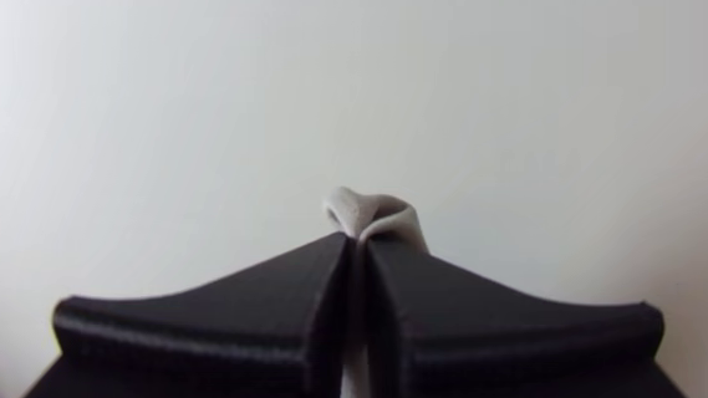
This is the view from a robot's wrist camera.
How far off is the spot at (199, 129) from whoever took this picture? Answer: 16.0 inches
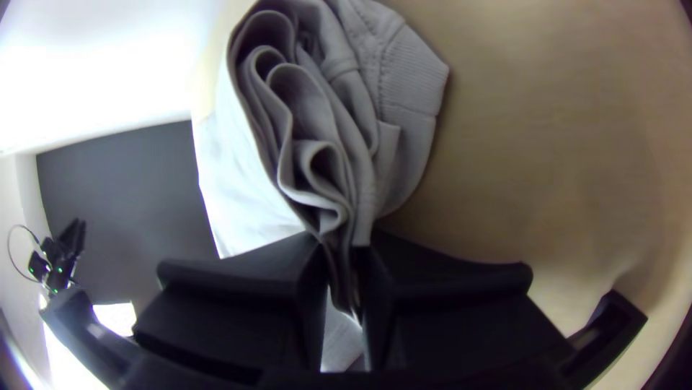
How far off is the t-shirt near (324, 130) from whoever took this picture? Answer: 3.5 inches
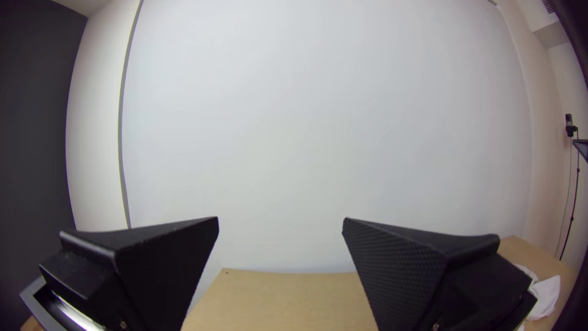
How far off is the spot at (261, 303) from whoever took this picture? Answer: 17.2 inches
